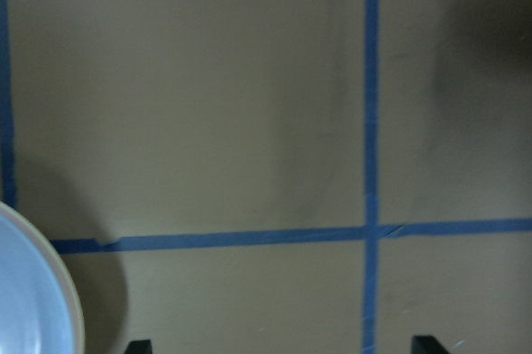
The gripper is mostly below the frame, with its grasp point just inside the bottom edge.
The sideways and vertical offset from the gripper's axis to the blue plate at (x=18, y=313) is 166 mm left and 35 mm down.
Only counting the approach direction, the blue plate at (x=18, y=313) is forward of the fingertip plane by 119 mm.
